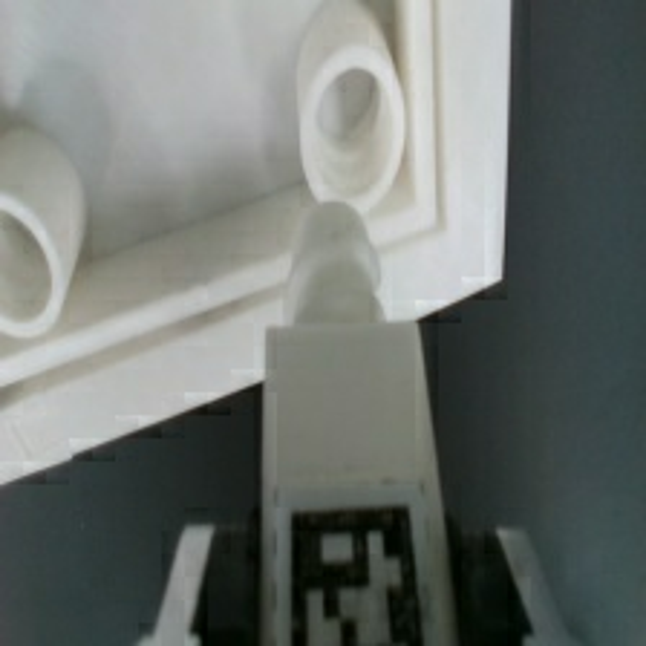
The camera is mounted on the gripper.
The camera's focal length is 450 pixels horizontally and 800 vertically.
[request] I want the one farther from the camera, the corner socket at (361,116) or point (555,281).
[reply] Point (555,281)
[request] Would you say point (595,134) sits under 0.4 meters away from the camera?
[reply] Yes
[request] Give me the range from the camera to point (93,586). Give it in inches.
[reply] Roughly 10.3 inches
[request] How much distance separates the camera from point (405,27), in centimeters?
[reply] Roughly 14.2 centimeters
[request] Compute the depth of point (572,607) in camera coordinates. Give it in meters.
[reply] Roughly 0.324 meters
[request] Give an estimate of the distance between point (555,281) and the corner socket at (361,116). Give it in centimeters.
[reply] Roughly 11.1 centimeters
